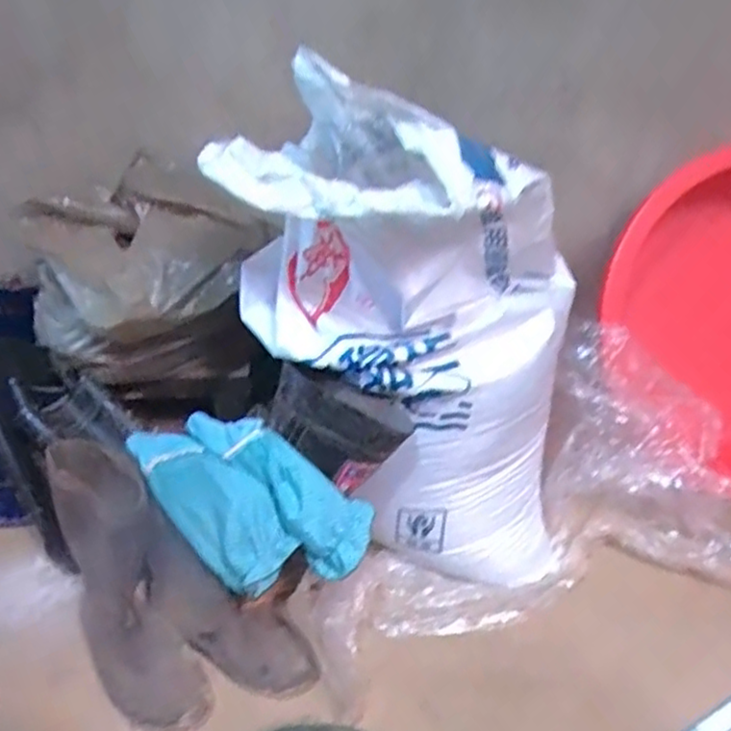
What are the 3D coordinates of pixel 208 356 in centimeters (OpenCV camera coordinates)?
(-24.4, -1.4, 106.6)

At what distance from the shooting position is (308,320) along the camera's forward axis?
0.838 metres

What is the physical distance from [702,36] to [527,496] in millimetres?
820

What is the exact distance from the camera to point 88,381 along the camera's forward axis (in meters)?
1.033

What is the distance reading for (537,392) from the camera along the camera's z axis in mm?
880

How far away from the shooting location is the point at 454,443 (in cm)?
86.3

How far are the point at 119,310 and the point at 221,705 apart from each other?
0.523 meters

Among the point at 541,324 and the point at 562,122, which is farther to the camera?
the point at 562,122

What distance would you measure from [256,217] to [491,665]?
27.88 inches

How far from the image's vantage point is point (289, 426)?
786mm

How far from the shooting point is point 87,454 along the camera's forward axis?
851 mm

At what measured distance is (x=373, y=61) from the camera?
3.954 feet

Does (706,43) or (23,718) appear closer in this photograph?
(23,718)

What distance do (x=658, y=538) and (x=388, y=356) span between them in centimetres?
53.3

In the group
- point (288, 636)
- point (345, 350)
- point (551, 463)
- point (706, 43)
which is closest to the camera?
point (345, 350)

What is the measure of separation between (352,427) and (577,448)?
402 millimetres

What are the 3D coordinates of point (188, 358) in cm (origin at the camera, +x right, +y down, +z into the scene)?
(-27.2, -1.1, 105.1)

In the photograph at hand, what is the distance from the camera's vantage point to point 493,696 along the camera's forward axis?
2.888 ft

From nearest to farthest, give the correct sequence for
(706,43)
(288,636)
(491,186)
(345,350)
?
(491,186) < (345,350) < (288,636) < (706,43)

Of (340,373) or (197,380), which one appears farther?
(197,380)

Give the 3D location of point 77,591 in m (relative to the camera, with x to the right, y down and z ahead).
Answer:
(-0.411, 0.321, 0.978)

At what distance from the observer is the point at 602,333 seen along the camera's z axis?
3.492 feet

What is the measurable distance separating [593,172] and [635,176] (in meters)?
0.079
